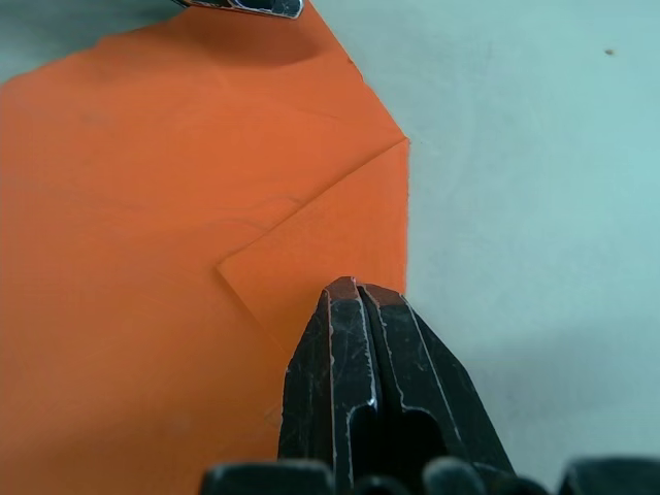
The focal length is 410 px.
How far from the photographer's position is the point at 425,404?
59 mm

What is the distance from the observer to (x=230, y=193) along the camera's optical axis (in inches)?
4.52

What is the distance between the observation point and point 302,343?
2.85 inches

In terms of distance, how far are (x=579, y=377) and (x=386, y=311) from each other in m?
0.065

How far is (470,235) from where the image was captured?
12.0 centimetres

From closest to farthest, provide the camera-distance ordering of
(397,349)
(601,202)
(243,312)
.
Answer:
1. (397,349)
2. (243,312)
3. (601,202)

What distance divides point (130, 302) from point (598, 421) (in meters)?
0.120

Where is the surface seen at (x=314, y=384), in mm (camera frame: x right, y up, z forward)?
(-2, -21, 63)

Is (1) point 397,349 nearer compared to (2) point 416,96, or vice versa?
(1) point 397,349

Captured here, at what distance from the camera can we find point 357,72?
0.146m

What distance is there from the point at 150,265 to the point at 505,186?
108 millimetres

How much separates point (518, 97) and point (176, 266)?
131 mm

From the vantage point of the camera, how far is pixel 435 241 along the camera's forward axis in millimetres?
118

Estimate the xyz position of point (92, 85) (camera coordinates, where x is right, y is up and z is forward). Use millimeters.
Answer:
(-74, 50, 125)

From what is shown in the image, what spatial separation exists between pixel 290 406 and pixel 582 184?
0.402 feet

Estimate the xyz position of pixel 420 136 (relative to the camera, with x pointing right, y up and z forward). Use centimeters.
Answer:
(3.0, 3.6, 13.3)

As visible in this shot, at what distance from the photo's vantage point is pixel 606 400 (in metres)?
0.102

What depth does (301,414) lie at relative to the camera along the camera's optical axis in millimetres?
61

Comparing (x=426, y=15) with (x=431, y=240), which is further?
(x=426, y=15)

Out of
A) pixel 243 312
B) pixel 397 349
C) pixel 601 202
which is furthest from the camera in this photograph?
pixel 601 202

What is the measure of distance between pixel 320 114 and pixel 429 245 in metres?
0.057

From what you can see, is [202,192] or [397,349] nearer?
[397,349]

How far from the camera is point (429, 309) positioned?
0.110 m
